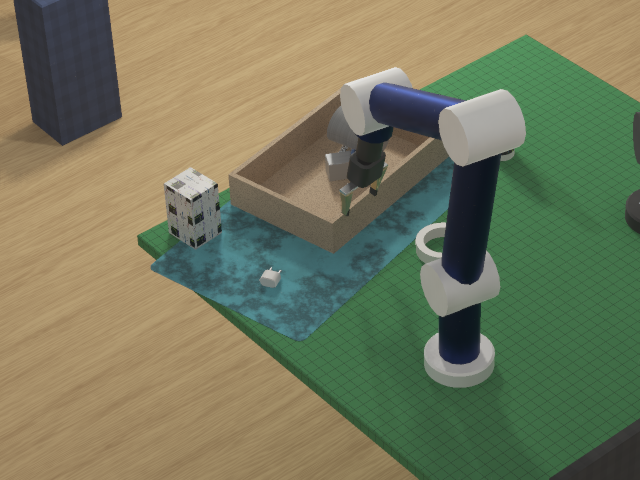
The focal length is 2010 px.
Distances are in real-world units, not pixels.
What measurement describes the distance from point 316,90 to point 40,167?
30.06 inches

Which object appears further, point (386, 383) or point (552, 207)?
point (552, 207)

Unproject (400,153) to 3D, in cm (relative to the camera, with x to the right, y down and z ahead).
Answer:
(16.4, -17.6, 408.7)

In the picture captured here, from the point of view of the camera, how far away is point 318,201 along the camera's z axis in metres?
3.976

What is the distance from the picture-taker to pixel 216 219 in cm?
388.5

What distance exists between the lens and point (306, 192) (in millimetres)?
4000

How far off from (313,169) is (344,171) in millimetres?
76

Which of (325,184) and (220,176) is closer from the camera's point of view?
(325,184)

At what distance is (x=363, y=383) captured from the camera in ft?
11.736

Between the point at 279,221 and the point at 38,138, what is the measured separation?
146.0 cm

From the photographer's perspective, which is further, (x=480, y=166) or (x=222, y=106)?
(x=222, y=106)

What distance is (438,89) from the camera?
167.78 inches

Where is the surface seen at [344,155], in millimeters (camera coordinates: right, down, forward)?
(49, -169, 4019)

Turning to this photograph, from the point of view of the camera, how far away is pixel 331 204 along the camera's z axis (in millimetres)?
3968

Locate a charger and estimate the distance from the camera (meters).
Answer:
(270, 278), 3.772 meters

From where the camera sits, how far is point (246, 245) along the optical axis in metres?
3.884

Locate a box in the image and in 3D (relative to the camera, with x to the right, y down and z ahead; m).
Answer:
[193,208], at (-0.241, -0.060, 3.818)

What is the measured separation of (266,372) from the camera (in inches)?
176.71

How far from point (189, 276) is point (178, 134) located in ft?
4.649
